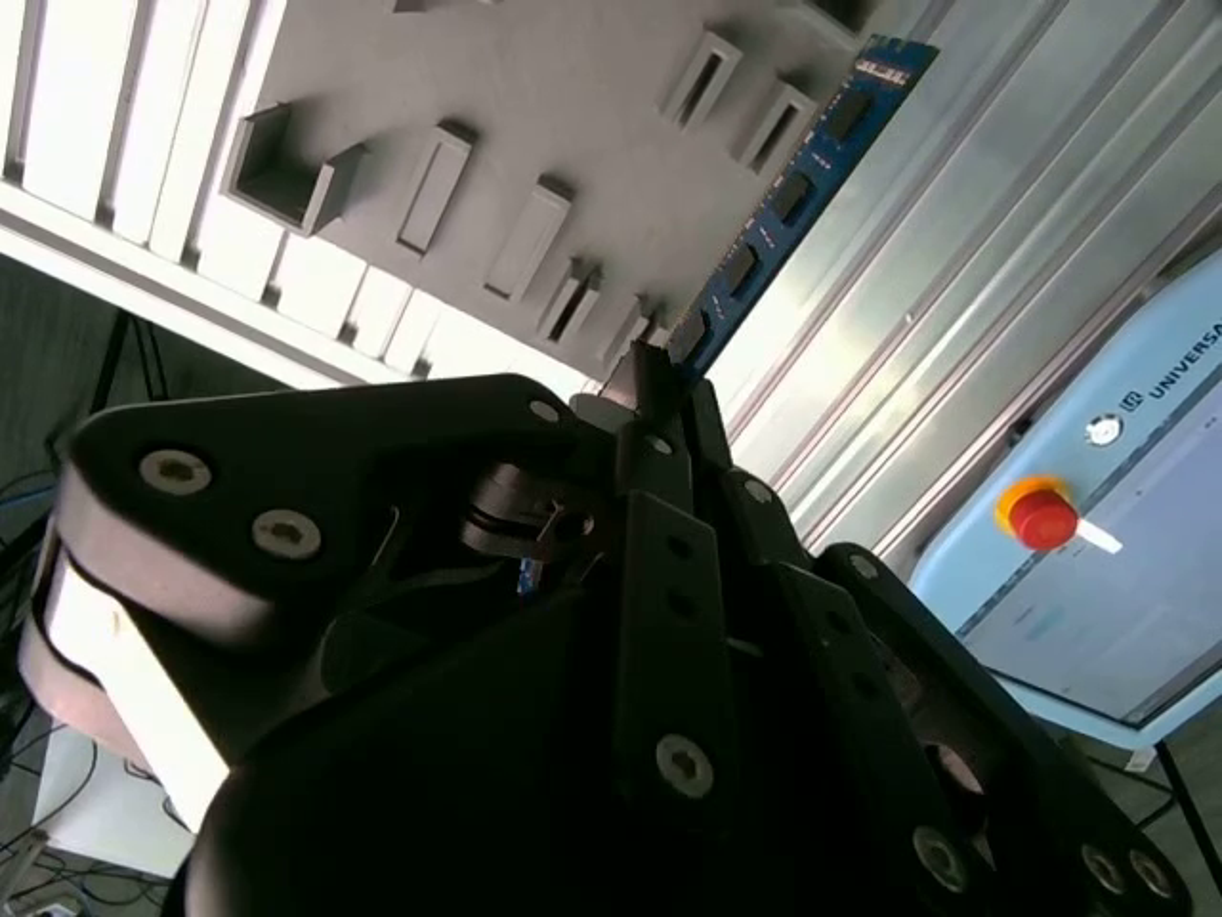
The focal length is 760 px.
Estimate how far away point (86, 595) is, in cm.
7.5
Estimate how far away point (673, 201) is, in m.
0.34
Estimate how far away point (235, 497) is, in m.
0.08
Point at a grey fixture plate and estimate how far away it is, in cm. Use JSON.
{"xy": [558, 86], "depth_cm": 31.0}
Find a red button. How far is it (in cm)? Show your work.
Location: (1041, 516)
Endpoints: (1021, 499), (1065, 543)
Apparent size = √((1065 - 1021)² + (543 - 499)²) = 62 px
True size ≈ 3.0 cm
Depth = focal length · true size / apparent size = 760 · 3.0 / 62 = 36.8 cm
